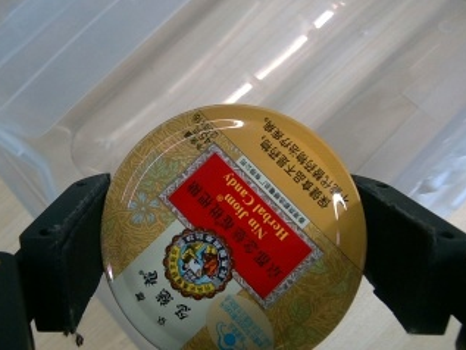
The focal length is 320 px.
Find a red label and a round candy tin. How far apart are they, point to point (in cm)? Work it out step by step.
Red label: pixel (218, 203), depth ≈ 8.0 cm
Round candy tin: pixel (234, 233), depth ≈ 7.9 cm
Difference in the image plane ≈ 0.8 cm
Depth difference = 8.0 − 7.9 = 0.1 cm
Total distance = √(difference in the image plane² + depth difference²) = √(0.8² + 0.1²) = 0.8 cm
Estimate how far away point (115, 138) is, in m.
0.250
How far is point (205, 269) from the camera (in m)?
0.079
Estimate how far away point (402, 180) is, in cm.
22.5
